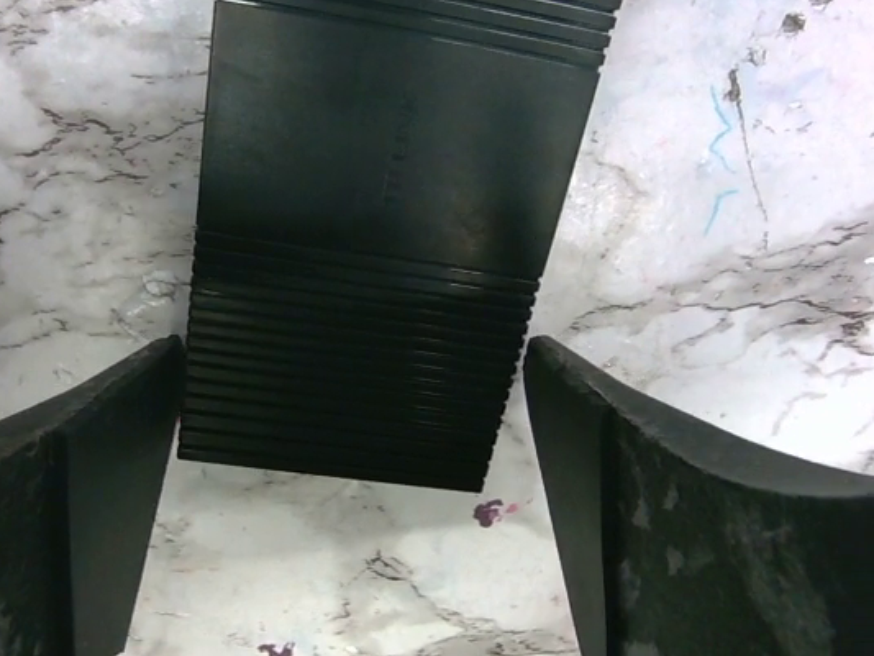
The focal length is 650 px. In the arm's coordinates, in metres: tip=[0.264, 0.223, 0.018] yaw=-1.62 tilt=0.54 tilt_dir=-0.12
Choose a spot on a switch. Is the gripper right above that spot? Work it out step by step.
Switch: at (389, 150)
Spot straight below the gripper: (358, 354)
Gap right in the image ≈ 0.007 m
Gap up in the image ≈ 0.050 m
Image right, in the arm's axes = (cos(yaw), sin(yaw)) = (cos(-1.62), sin(-1.62)) = (-0.049, -0.999)
Image up, in the arm's axes = (-sin(yaw), cos(yaw)) = (0.999, -0.049)
Move = gap right · image right + gap up · image up = 0.007 · (-0.049, -0.999) + 0.050 · (0.999, -0.049) = (0.050, -0.009) m
Target = tip + move = (0.264, 0.223) + (0.050, -0.009) = (0.314, 0.214) m
Length of the move = √(0.050² + (-0.009)²) = 0.051 m
Lined up (within 0.02 m)? 0.051 ≥ 0.02, so no
